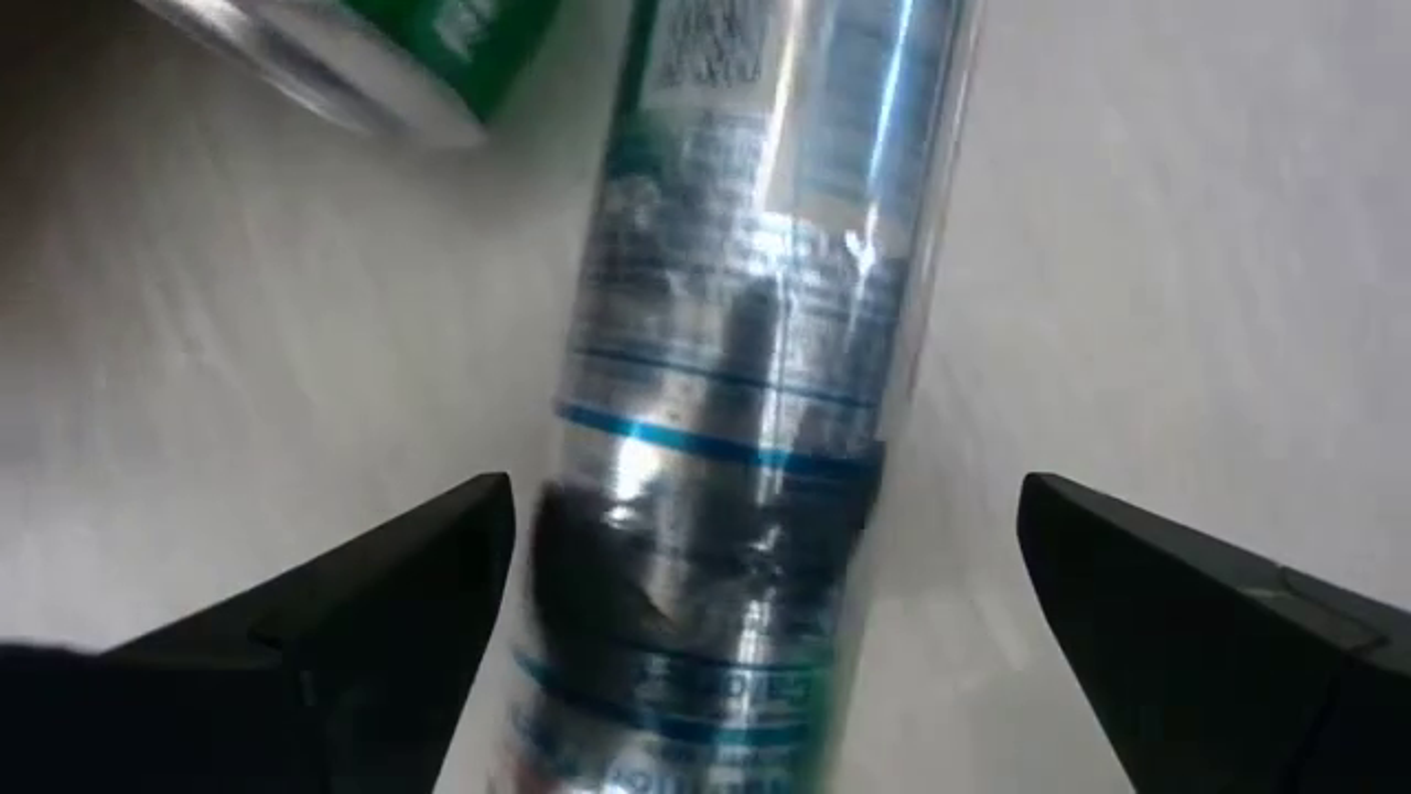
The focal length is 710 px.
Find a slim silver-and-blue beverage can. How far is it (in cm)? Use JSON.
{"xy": [728, 378], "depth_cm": 8.9}
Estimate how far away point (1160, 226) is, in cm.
14.5
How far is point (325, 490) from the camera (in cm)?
13.9
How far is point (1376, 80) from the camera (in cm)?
14.7
